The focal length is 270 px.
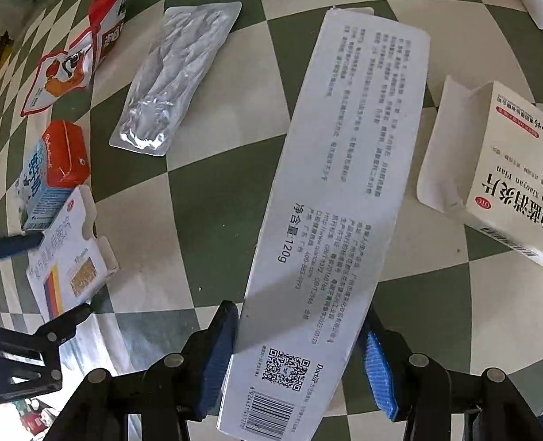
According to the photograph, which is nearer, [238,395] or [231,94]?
[238,395]

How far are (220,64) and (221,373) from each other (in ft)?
0.489

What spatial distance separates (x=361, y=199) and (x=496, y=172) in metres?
0.078

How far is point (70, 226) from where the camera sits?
0.162 meters

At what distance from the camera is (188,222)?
139mm

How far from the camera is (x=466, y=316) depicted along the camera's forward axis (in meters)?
0.098

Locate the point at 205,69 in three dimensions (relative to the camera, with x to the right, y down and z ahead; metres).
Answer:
(-0.039, -0.085, 0.133)

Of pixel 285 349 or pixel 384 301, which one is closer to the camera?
pixel 285 349

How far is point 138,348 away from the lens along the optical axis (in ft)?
0.507

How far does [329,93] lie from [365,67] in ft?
0.056

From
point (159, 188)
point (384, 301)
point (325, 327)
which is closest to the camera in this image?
point (325, 327)

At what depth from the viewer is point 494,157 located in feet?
0.306

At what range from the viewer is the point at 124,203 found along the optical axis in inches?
5.92

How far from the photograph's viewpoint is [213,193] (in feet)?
0.443

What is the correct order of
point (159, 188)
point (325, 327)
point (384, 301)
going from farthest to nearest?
point (159, 188), point (384, 301), point (325, 327)

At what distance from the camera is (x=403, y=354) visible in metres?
0.070

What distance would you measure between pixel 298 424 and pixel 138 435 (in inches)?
7.09

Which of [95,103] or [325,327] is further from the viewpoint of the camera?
[95,103]

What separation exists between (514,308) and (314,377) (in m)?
0.107

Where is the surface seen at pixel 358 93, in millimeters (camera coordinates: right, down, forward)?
(28, -43, 82)

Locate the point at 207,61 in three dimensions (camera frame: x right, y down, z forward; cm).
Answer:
(-3.8, -9.0, 13.2)

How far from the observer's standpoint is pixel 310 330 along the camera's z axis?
8.4cm

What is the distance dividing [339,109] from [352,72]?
0.016 metres
